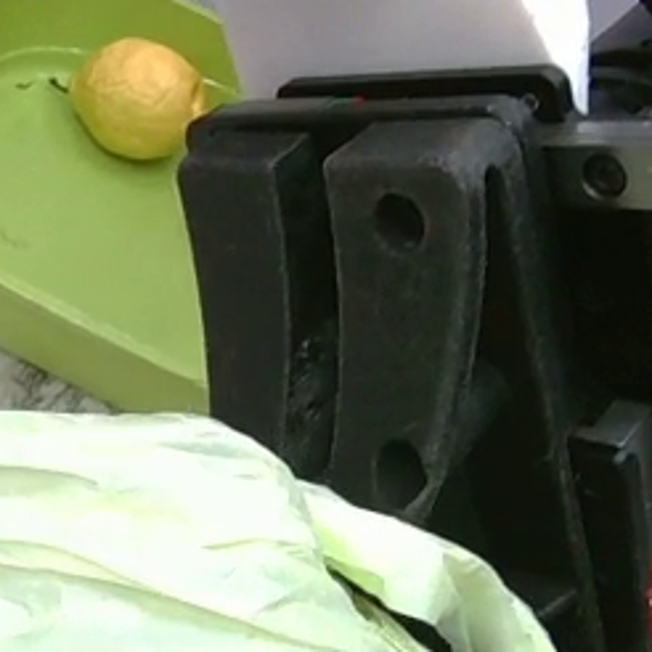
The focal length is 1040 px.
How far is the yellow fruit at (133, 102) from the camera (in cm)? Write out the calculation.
Physical size ≈ 6.9 cm
Endpoints: (106, 146), (166, 49)
Size in pixels = √((166 - 106)² + (146 - 49)²) = 114 px
Depth = focal length · physical size / size in pixels = 1040 · 6.9 / 114 = 62.9 cm
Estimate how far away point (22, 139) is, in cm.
65.4
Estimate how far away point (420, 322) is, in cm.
13.5
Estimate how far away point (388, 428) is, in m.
0.142
